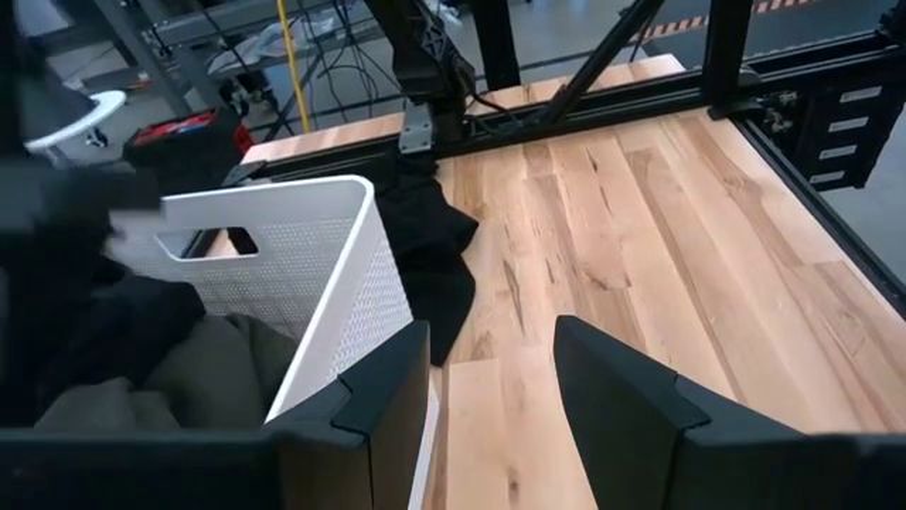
Is the fingertip distance to the black fabric at (x=429, y=228) shorter than 50 cm? (yes/no)
Answer:
Yes
